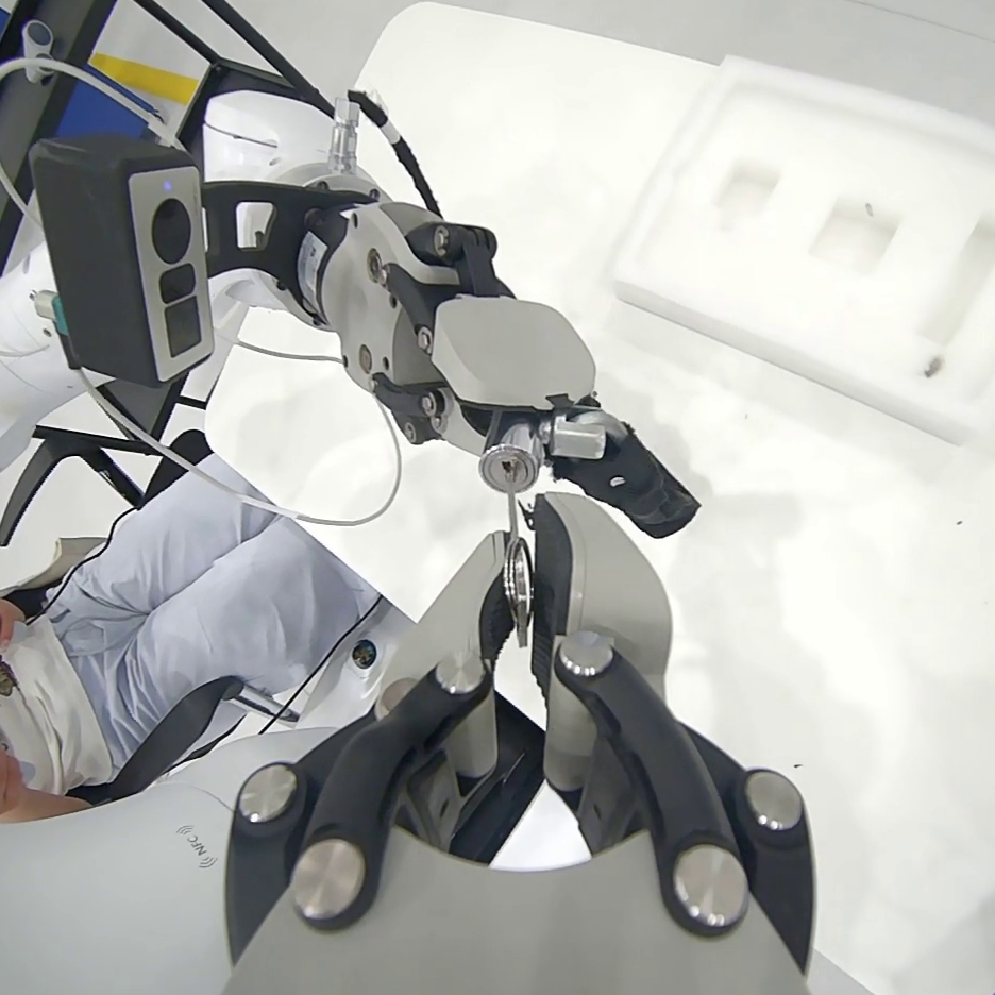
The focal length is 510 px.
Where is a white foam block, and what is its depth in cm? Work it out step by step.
Pixel: (892, 249)
Opposite edges: (803, 374), (919, 104)
Span in the image = √((919 − 803)² + (374 − 104)²) = 294 px
Physical span ≈ 21.7 cm
Distance from the camera = focal length × physical span ÷ span in the image = 510 × 21.7 ÷ 294 = 37.6 cm
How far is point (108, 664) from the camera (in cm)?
68.9
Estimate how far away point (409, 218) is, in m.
0.194
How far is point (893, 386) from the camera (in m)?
0.357
